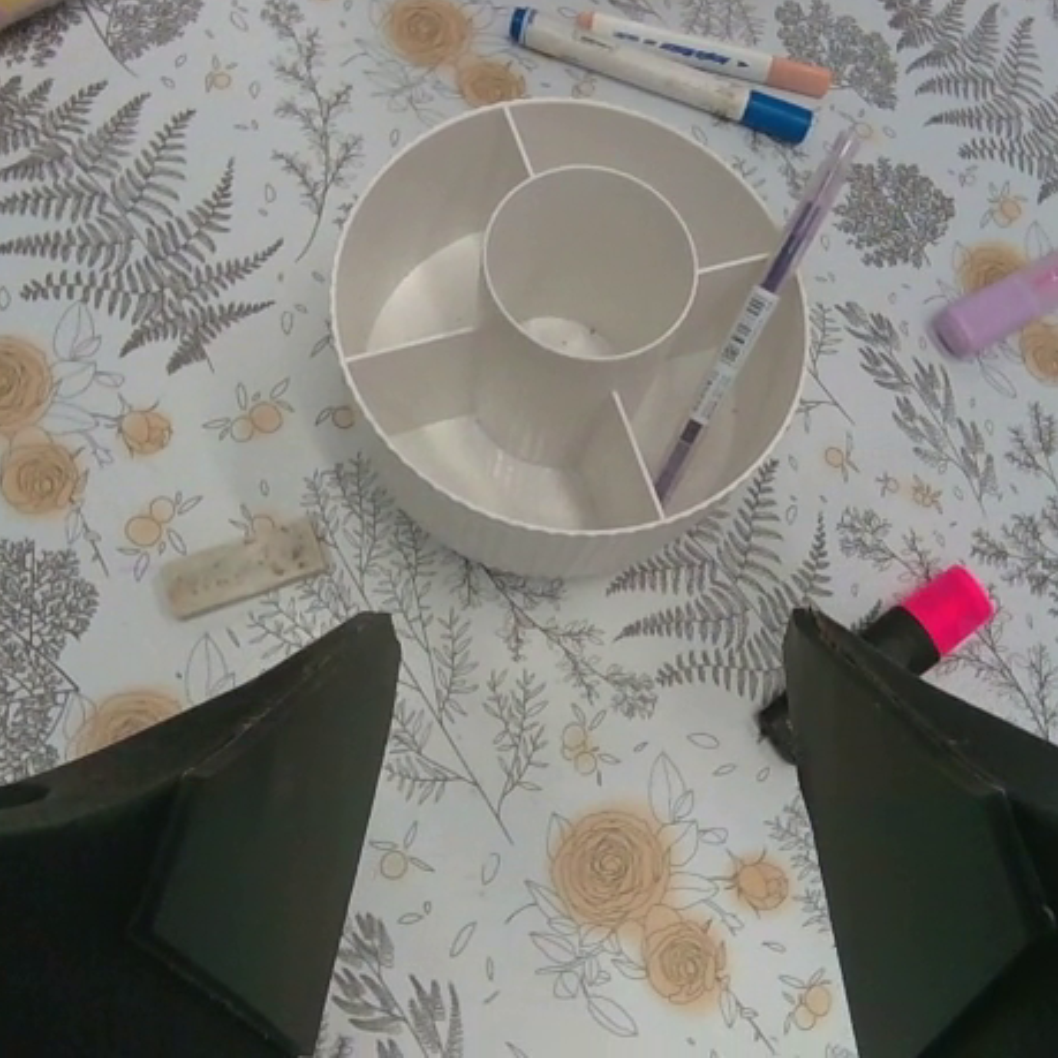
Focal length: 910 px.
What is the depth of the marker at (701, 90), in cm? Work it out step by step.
Real size ~ 14.1 cm
Opposite edges: (512, 21), (807, 129)
Size in pixels = sqrt((807 - 512)**2 + (129 - 21)**2) = 314 px
Depth = focal length * real size / size in pixels = 910 * 14.1 / 314 = 40.9 cm
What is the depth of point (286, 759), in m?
0.10
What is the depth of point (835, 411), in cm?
39.0
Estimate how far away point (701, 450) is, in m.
0.33
